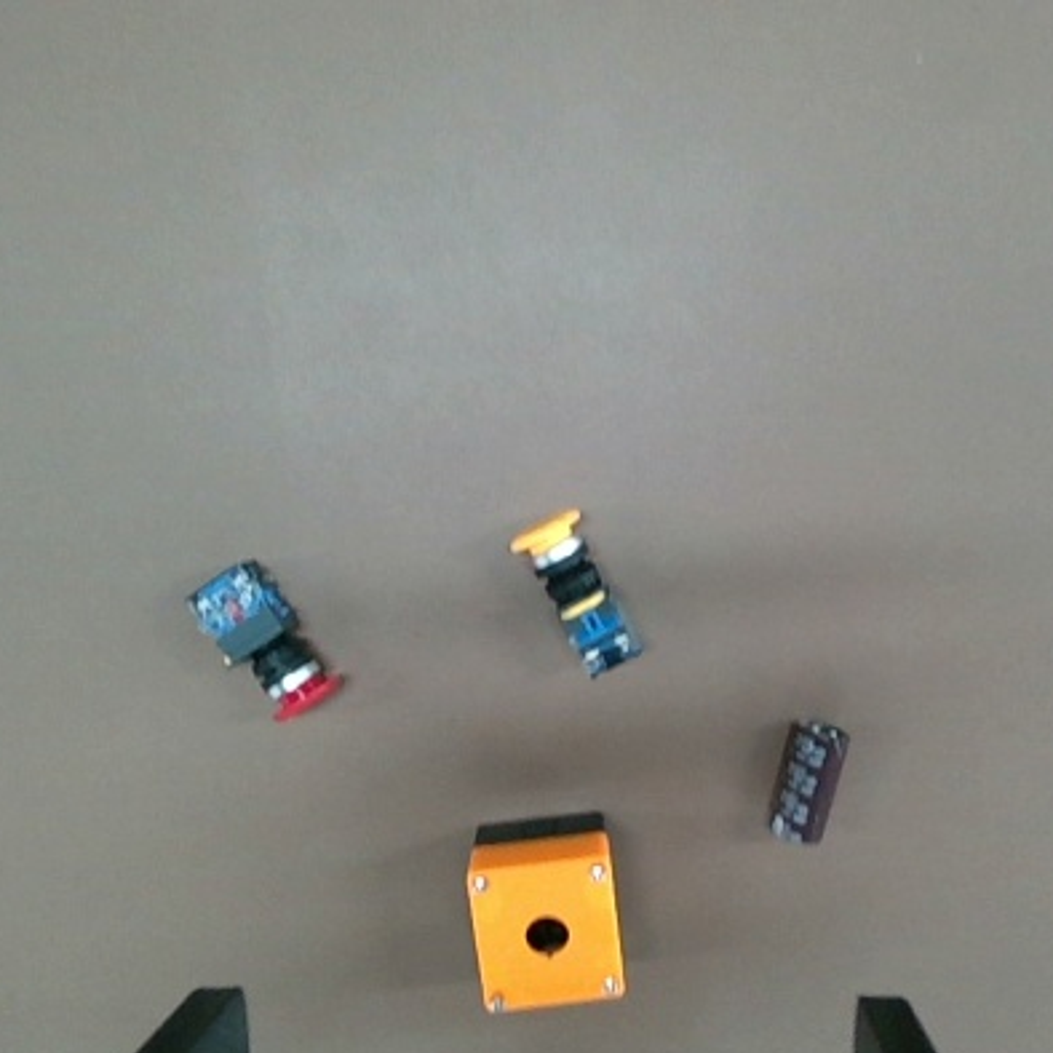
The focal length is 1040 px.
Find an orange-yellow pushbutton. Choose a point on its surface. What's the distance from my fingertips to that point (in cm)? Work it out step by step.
Where the fingertips would meet: pixel (561, 1022), depth ~ 16.4 cm
Orange-yellow pushbutton: pixel (543, 888), depth ~ 51.5 cm
Ahead = object depth - fingertip depth = 51.5 - 16.4 = 35.1 cm
Right of the fingertips ~ -3.2 cm
Down from the fingertips ~ 6.1 cm
Total distance = sqrt(ahead**2 + right**2 + down**2) = sqrt(35.1**2 + (-3.2)**2 + 6.1**2) = 35.8 cm
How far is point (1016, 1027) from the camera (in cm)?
62.1
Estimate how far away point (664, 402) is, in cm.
52.6
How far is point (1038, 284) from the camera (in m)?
0.53
